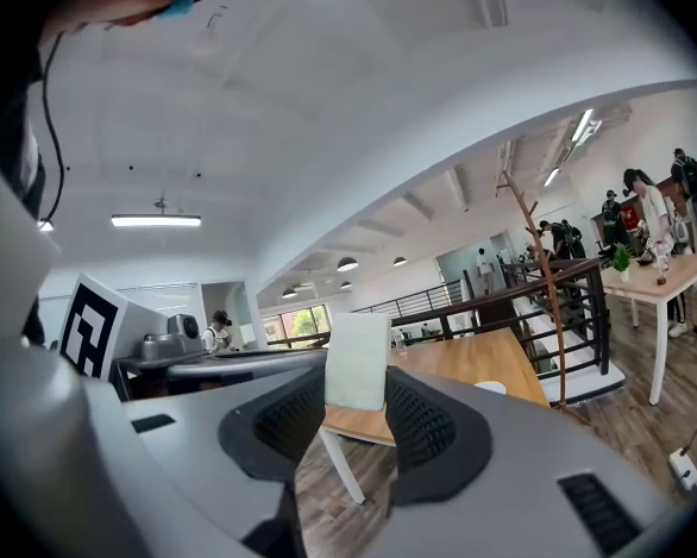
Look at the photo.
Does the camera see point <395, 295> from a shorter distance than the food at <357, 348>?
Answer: No
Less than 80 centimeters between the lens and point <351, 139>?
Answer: No
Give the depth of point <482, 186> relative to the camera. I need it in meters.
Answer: 4.092 meters
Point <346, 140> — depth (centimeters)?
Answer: 183.1 centimeters
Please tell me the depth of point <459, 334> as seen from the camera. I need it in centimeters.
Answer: 127.6 centimeters
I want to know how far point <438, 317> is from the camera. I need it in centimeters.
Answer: 136.8 centimeters
